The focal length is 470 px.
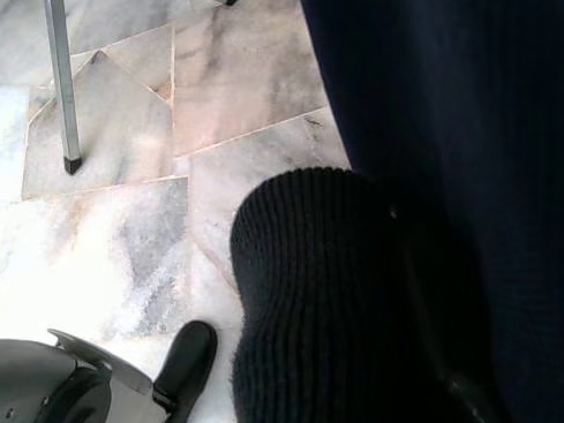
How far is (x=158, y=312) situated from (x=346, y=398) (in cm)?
74.3

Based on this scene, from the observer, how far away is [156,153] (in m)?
0.868

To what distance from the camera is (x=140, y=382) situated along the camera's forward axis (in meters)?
0.489

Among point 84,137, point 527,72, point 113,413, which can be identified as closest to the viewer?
point 527,72

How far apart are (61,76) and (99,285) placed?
351 millimetres

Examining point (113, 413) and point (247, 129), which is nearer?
point (113, 413)

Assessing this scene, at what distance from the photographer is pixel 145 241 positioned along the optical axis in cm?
81.8

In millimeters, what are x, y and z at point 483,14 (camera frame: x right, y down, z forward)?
(31, -31, 70)

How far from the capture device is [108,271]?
0.818 meters

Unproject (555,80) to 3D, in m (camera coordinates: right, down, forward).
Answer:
(0.042, -0.020, 0.069)

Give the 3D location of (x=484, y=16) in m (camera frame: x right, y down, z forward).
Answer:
(0.032, -0.030, 0.070)

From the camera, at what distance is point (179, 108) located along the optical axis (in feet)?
2.908

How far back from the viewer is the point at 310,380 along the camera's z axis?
0.235 feet

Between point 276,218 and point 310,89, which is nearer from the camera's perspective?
point 276,218

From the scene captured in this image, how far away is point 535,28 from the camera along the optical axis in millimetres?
68

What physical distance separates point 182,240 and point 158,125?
23.7 cm

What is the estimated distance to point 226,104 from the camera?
86.3cm

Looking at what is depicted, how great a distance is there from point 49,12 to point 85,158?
28.0 centimetres

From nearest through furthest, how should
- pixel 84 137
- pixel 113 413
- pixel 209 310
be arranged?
pixel 113 413 < pixel 209 310 < pixel 84 137

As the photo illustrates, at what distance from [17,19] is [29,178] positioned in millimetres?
413

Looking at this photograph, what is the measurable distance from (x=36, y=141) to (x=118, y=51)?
0.243m

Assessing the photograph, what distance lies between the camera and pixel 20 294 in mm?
851

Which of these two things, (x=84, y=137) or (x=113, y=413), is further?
(x=84, y=137)
